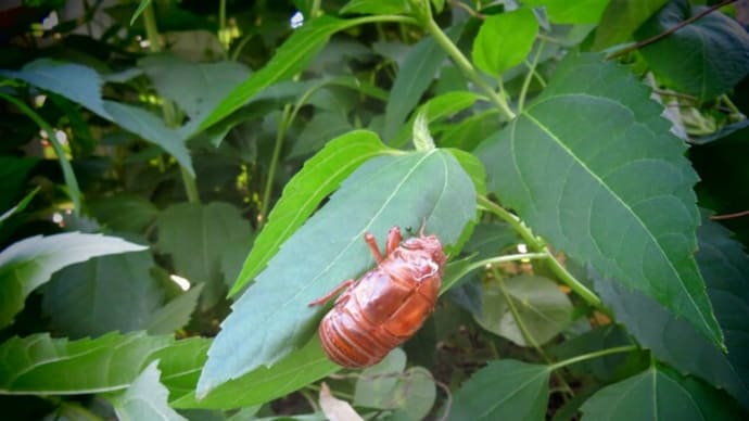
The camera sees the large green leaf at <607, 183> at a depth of sixteen centimetres.
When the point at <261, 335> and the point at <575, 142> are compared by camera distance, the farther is the point at <575, 142>.
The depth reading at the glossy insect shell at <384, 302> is sixteen centimetres.
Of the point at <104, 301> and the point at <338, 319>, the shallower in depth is the point at <338, 319>.
